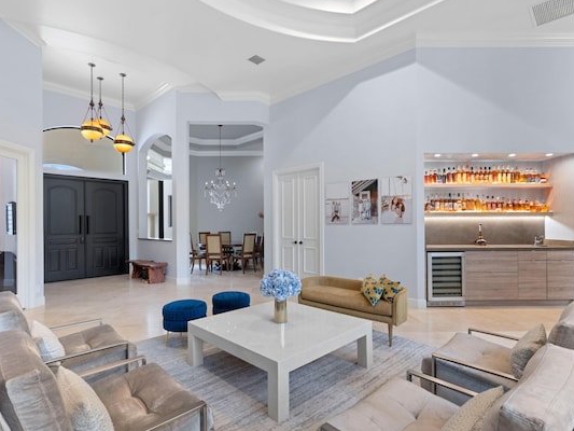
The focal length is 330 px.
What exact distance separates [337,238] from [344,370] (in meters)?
3.32

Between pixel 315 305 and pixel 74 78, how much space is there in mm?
6828

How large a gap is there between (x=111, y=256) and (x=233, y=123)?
15.0ft

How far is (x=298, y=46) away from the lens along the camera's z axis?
5.45 meters

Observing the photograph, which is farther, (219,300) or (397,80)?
(397,80)

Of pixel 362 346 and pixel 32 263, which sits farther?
pixel 32 263

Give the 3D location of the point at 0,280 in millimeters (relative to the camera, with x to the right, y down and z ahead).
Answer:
(-4244, 966, 4818)

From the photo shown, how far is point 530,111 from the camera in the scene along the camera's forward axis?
5233 mm

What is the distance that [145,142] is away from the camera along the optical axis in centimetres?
835

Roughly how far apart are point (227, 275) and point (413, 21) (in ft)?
21.5

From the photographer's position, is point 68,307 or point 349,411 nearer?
point 349,411

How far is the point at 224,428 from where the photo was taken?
88.3 inches

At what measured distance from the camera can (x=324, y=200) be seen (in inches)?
252

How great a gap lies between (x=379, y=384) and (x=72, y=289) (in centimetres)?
648

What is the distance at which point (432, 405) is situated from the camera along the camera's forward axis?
1801mm

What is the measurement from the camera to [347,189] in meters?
6.09

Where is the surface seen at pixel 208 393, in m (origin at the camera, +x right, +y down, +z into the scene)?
(-0.63, 1.43, 2.66)

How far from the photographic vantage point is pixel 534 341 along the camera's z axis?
2.06 m

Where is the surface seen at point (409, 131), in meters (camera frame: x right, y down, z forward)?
(1.94, -1.32, 5.36)

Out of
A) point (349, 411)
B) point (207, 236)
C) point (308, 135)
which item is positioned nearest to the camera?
point (349, 411)

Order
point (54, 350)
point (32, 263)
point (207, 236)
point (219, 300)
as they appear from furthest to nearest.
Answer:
point (207, 236) > point (32, 263) > point (219, 300) > point (54, 350)

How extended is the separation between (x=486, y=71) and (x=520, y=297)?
353 centimetres

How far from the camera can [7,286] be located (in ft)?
16.1
